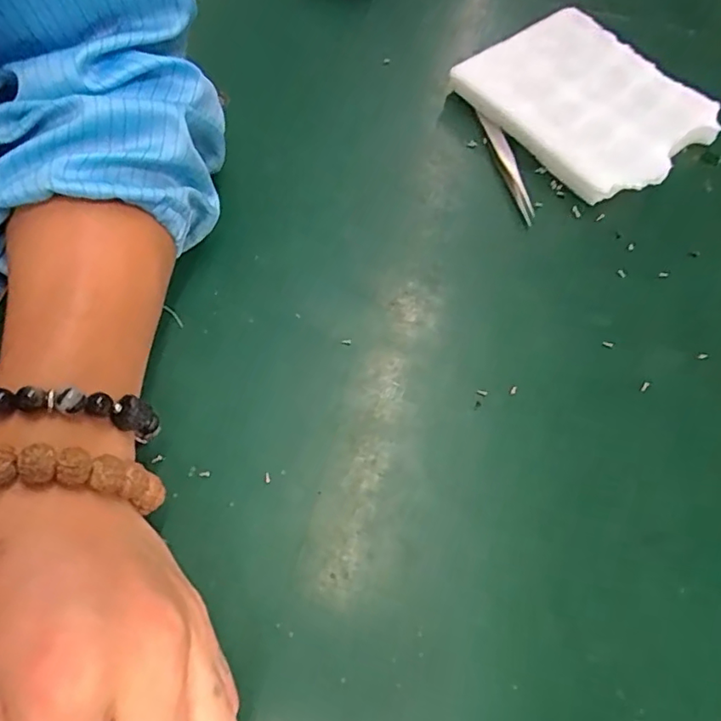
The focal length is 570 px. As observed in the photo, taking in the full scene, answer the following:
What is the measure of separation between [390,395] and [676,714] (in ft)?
0.56

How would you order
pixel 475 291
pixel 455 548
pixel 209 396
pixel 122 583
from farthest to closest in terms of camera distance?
pixel 475 291 → pixel 209 396 → pixel 455 548 → pixel 122 583

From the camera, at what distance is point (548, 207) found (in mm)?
334

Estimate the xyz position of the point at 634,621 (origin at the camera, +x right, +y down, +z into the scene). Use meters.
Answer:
(0.113, 0.108, 0.236)

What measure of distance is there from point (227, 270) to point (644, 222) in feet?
0.77

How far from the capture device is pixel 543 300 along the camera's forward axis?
30.2 cm

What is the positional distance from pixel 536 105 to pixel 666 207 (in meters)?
0.10

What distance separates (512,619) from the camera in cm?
23.5

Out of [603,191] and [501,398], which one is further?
[603,191]

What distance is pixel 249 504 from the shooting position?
0.25 metres

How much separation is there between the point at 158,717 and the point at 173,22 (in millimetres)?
266

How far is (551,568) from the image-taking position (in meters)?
0.24

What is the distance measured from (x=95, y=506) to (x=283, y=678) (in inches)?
4.03

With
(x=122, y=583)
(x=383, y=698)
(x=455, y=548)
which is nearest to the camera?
(x=122, y=583)

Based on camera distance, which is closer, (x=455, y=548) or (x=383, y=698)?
(x=383, y=698)

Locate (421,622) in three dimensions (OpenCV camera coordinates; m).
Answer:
(0.025, 0.108, 0.235)

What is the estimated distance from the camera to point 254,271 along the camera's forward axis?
303 millimetres

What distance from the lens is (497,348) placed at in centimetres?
29.0

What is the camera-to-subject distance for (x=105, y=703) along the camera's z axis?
5.95 inches

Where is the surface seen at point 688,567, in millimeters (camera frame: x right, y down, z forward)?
(140, 89, 246)

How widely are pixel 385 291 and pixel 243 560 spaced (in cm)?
14.8

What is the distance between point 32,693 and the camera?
144mm

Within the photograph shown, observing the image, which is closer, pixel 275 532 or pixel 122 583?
pixel 122 583
